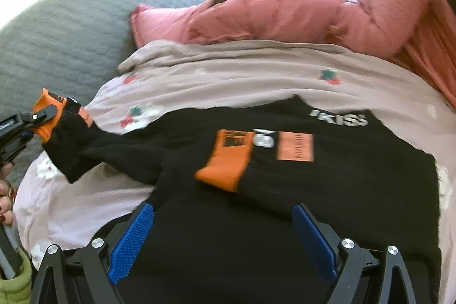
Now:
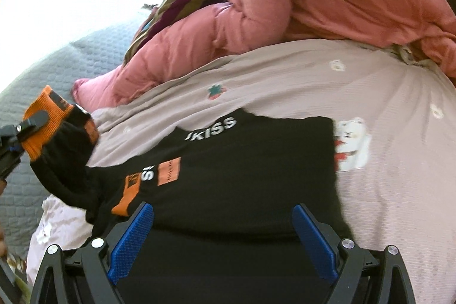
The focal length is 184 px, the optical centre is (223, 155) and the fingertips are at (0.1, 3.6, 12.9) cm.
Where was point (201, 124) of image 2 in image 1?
[322, 105]
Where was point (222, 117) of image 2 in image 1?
[354, 110]
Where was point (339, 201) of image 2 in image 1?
[438, 235]
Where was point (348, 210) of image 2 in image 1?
[441, 244]
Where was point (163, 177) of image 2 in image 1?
[287, 151]
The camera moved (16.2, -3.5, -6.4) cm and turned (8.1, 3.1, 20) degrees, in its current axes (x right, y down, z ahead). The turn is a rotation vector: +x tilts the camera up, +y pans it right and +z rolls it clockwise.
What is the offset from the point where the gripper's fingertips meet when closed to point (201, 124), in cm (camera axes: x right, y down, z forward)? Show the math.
In image 1: (322, 105)
Lens distortion: too large to triangulate
Depth by eye ~ 34.1 cm
Right of the camera = (x - centre x) * depth / focal length = (201 - 223) * 34.1 / 184 = -4.1 cm
Down from the camera = (y - centre y) * depth / focal length = (124 - 155) * 34.1 / 184 = -5.7 cm
From the fingertips = (right, down, depth) - fingertips = (-4.1, -5.7, 34.1) - (0.1, 3.6, 12.9) = (-4.2, -9.3, 21.2) cm
Between the fingers? no
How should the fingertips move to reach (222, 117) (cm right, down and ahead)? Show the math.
In image 1: (354, 110)
Lens distortion: too large to triangulate
Depth by eye ~ 31.3 cm
Right of the camera ~ 0.0 cm
Down from the camera ~ -6.6 cm
From the fingertips = (right, down, depth) - fingertips = (0.0, -6.6, 31.3) - (0.1, 3.6, 12.9) = (-0.1, -10.2, 18.4) cm
Between the fingers? no
